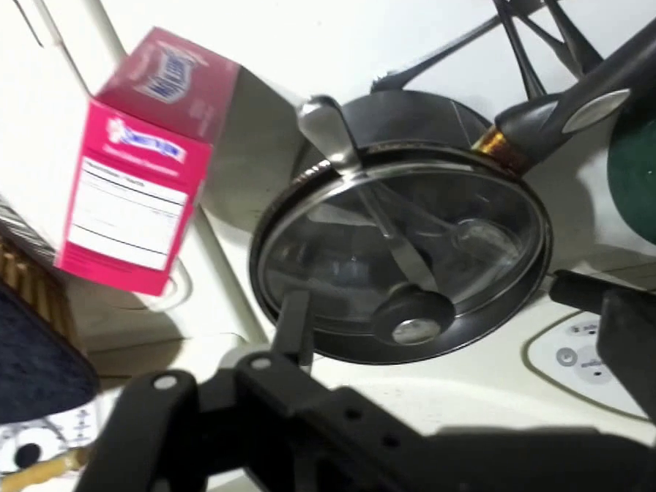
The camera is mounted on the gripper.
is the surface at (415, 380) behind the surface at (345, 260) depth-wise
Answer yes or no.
yes
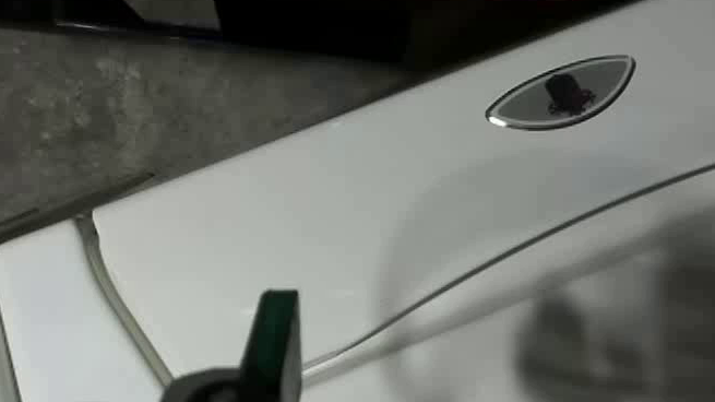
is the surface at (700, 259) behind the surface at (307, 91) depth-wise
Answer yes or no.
no
